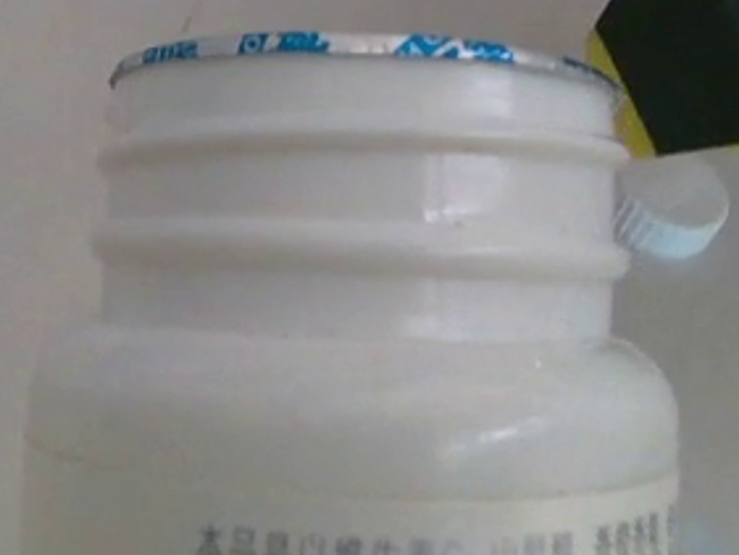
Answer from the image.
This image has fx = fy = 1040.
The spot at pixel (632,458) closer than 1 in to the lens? no
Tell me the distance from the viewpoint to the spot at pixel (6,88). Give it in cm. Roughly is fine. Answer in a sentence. From the viewpoint of this photo, the spot at pixel (6,88) is 35 cm away.
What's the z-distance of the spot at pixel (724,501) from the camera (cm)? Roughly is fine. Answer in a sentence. The camera sees the spot at pixel (724,501) at a depth of 31 cm.
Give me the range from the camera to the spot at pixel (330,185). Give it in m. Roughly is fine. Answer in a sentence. The spot at pixel (330,185) is at a depth of 0.06 m.
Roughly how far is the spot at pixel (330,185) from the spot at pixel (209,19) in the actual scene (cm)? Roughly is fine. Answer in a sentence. Going straight from the spot at pixel (330,185) to the spot at pixel (209,19) covers 35 cm.
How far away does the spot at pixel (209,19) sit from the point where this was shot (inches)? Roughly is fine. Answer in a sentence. Looking through the camera, the spot at pixel (209,19) is about 15 in away.
